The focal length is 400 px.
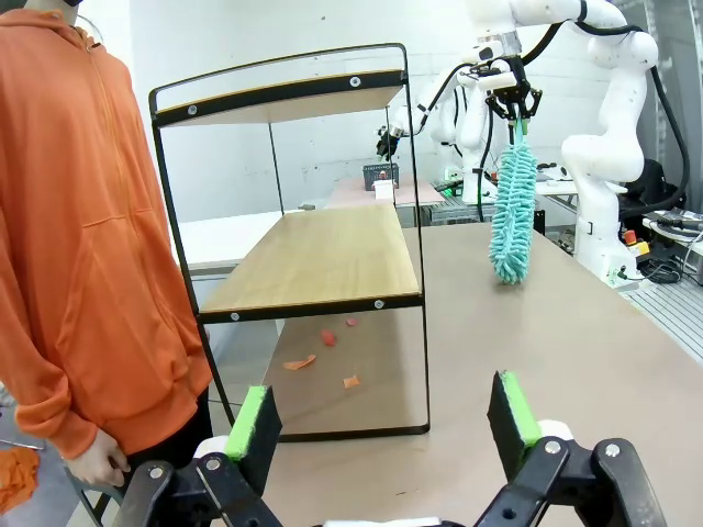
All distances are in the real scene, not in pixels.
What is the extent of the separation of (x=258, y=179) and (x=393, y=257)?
3.44 meters

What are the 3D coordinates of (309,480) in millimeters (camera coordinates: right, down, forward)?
(-41, 200, 341)

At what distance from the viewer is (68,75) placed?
373mm

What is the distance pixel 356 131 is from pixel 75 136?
3306mm

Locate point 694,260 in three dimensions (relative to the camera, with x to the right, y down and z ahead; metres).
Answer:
(1.042, -0.028, 0.890)

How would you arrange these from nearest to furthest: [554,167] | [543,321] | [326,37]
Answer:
[543,321] → [554,167] → [326,37]

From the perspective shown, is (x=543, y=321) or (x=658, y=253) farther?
(x=658, y=253)

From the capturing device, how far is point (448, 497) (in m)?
0.30

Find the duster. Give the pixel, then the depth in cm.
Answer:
(513, 210), 67.3 cm

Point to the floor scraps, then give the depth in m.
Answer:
(299, 363), 0.539 m

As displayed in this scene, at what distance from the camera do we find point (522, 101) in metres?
0.72

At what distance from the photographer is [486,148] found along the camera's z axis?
1940 mm

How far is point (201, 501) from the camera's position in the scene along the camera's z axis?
8.7cm

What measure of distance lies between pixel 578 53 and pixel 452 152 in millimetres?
1997

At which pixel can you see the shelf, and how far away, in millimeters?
(309, 247), 492 millimeters

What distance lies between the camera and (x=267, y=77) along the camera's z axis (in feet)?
10.72

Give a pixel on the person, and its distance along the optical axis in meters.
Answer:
(77,220), 0.395 meters

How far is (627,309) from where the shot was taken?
1.814 ft

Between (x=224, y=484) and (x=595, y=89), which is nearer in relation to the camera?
(x=224, y=484)

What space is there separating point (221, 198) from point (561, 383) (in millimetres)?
2774

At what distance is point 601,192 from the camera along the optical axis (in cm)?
86.7
